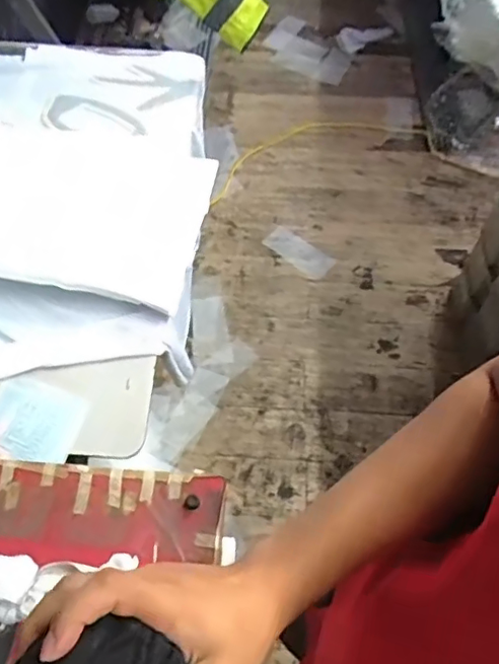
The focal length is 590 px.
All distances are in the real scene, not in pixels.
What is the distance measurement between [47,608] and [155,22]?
8.682 feet

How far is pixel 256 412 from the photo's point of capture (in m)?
1.64

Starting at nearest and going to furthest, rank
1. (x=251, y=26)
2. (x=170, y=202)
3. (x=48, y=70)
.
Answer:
(x=170, y=202), (x=48, y=70), (x=251, y=26)

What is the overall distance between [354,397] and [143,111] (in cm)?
95.3

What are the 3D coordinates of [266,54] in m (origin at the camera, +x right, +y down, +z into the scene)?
(0.061, -1.139, 2.514)

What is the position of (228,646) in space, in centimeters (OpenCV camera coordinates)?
(-1.2, 17.3, 31.4)

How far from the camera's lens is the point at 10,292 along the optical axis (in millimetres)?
848

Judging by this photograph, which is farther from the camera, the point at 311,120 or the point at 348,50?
the point at 348,50

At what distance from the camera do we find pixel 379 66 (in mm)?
2572

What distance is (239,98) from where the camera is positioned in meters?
2.37

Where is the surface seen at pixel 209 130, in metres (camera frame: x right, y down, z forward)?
(-0.149, -0.716, 2.152)

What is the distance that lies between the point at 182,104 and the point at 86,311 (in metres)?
0.49

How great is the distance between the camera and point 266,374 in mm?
1697

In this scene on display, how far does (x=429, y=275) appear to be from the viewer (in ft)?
6.46

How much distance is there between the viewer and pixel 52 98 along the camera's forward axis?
110.1cm

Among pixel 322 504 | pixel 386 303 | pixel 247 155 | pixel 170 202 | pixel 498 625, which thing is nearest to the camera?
pixel 498 625

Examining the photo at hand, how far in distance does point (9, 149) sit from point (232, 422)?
0.89 m

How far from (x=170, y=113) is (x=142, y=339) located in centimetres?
48.8

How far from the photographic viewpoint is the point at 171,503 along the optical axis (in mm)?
545

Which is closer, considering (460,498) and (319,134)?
(460,498)

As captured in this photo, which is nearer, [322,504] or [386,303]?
[322,504]

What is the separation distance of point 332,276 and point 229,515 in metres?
0.90

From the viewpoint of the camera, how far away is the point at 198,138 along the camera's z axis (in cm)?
107.1
